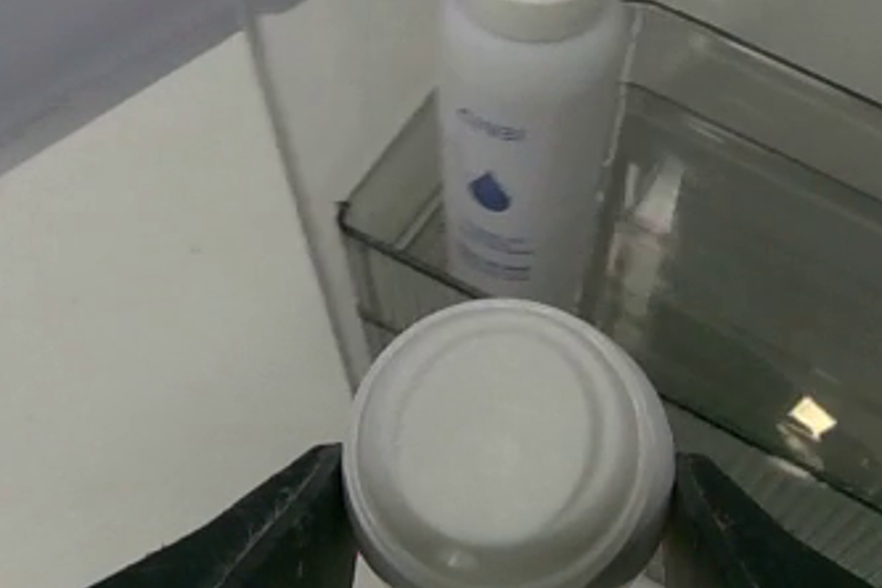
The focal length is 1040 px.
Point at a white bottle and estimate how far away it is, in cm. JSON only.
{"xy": [512, 459], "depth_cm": 12.2}
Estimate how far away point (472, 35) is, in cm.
21.8
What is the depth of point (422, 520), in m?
0.120
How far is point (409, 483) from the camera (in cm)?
12.1
